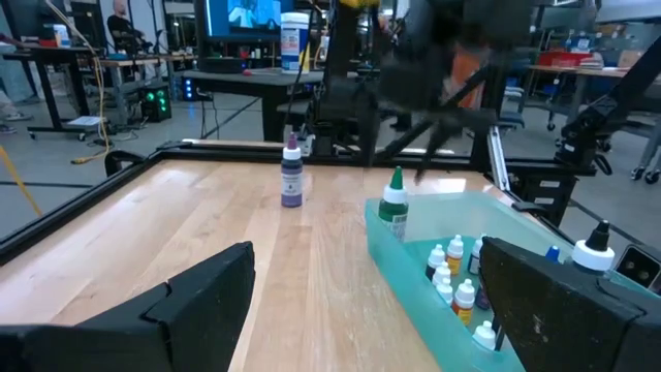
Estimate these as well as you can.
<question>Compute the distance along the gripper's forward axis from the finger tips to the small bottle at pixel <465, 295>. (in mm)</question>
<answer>169 mm</answer>
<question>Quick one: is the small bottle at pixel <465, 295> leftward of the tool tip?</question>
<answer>no</answer>
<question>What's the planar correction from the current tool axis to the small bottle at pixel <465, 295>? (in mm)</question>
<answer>right by 115 mm and down by 148 mm</answer>
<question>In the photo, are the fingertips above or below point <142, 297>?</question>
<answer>above</answer>
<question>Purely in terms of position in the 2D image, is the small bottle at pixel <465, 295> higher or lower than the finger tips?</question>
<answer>lower</answer>
